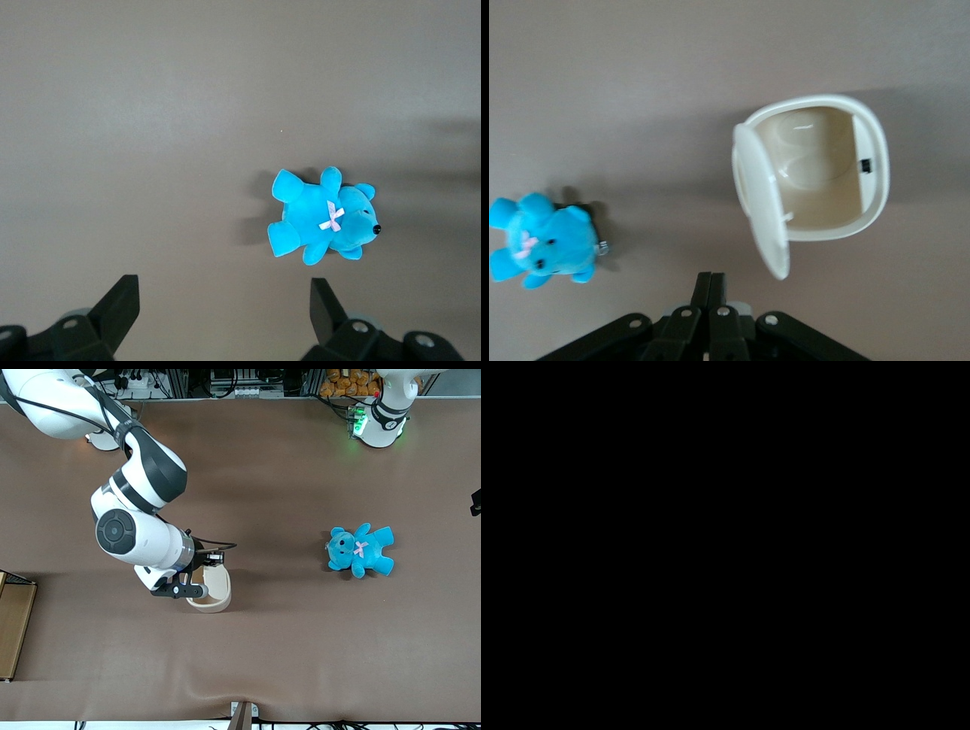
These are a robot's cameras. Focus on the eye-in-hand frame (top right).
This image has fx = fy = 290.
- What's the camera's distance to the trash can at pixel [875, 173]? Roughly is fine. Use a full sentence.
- The distance from the camera to the trash can at pixel [875, 173] is 0.24 m.
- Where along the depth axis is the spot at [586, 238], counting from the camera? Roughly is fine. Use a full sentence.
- The depth of the spot at [586, 238] is 0.48 m.
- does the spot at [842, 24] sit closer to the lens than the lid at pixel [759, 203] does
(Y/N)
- N.
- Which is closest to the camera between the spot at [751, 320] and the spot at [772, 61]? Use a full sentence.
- When the spot at [751, 320] and the spot at [772, 61] are compared by distance to the camera, the closer is the spot at [751, 320].
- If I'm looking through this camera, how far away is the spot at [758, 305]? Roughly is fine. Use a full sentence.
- Looking through the camera, the spot at [758, 305] is about 0.48 m away.
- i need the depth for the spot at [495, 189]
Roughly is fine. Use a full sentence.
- The spot at [495, 189] lies at roughly 0.60 m from the camera.
